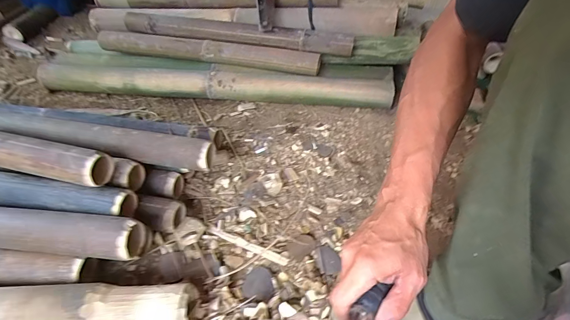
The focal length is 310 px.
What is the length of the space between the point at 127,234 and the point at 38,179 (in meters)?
0.199

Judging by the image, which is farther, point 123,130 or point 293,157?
point 293,157

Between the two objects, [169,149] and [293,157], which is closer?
[169,149]

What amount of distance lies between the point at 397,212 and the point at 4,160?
56.9 cm

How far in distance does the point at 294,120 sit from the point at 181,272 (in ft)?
1.591

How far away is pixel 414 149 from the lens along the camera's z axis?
329mm

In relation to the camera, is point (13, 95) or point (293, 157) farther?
point (13, 95)

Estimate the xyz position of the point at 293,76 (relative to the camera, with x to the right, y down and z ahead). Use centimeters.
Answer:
(2.2, -22.9, 84.1)

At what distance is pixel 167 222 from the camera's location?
50.9cm

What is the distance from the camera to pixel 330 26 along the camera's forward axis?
88.5 centimetres

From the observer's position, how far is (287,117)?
2.776ft

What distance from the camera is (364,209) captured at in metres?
0.603

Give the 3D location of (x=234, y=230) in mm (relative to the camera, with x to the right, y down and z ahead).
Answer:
(-88, 123, 540)

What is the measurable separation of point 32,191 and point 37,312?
189mm

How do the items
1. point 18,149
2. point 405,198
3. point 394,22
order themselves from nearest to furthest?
1. point 405,198
2. point 18,149
3. point 394,22

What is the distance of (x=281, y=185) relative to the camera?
24.66 inches

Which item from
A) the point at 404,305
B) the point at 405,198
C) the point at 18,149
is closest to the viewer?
the point at 404,305

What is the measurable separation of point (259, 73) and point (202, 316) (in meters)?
0.623

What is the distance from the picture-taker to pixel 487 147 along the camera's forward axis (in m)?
0.241

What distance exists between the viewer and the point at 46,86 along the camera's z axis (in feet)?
2.901

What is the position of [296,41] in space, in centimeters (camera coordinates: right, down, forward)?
(3.0, -31.6, 82.3)

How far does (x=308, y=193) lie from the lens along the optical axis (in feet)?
2.035

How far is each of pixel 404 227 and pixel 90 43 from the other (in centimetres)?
103.7
